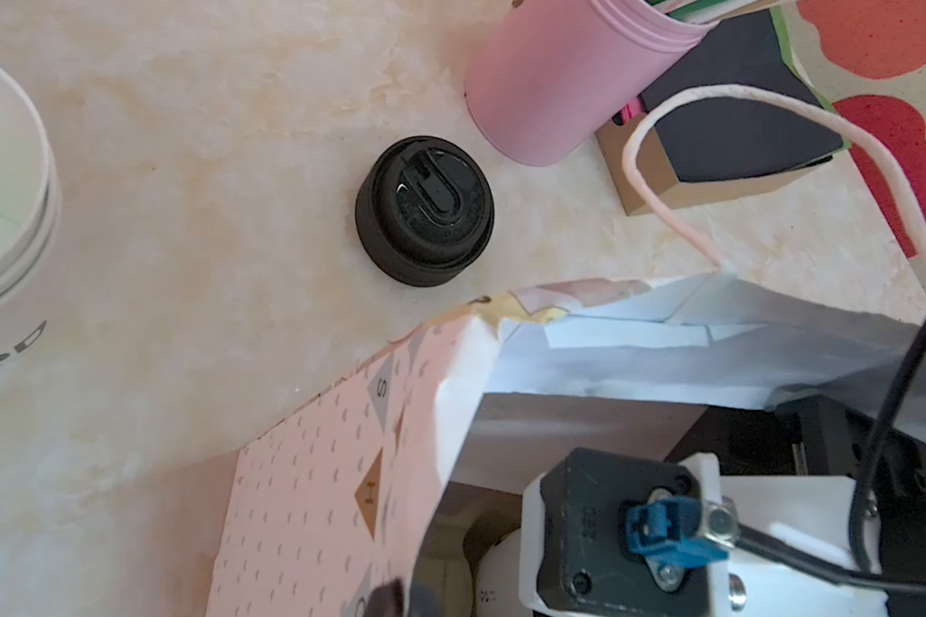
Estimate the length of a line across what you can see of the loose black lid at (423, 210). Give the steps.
Actual size ≈ 9.1 cm
Opposite edges: (368, 255), (478, 167)
Size in pixels = √((478 - 368)² + (255 - 167)²) = 141 px
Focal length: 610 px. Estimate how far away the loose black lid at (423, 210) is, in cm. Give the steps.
Depth = focal length × actual size / size in pixels = 610 × 9.1 / 141 = 39.4 cm
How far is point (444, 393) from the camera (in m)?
0.112
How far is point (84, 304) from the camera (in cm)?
33.0
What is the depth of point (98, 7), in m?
0.391
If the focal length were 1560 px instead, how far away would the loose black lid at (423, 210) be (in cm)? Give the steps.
Depth = focal length × actual size / size in pixels = 1560 × 9.1 / 141 = 100.7 cm
